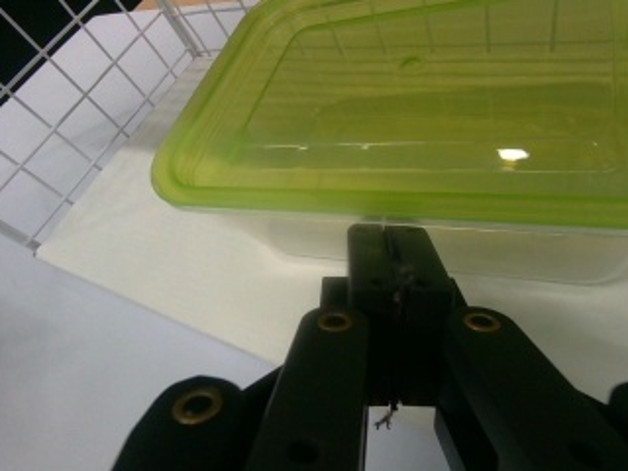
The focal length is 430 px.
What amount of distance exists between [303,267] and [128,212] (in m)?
0.11

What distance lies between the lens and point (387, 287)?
0.251 feet

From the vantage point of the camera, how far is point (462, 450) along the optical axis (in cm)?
6.5

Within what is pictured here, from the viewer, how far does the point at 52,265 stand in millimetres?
220

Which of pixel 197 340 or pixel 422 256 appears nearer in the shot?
pixel 422 256

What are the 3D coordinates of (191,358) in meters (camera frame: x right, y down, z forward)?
(-0.048, 0.049, 0.172)

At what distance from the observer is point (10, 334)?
22.0cm

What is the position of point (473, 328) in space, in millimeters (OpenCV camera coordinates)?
(27, 16, 69)

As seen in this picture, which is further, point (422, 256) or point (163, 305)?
point (163, 305)

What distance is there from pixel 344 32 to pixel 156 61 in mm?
201

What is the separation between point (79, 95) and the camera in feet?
1.16

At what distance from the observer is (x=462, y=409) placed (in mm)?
67

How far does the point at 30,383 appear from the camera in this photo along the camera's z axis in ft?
0.64

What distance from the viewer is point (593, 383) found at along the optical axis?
103 mm

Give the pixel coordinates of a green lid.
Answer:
(475, 108)

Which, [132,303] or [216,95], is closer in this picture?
[216,95]

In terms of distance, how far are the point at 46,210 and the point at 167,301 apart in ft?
0.50
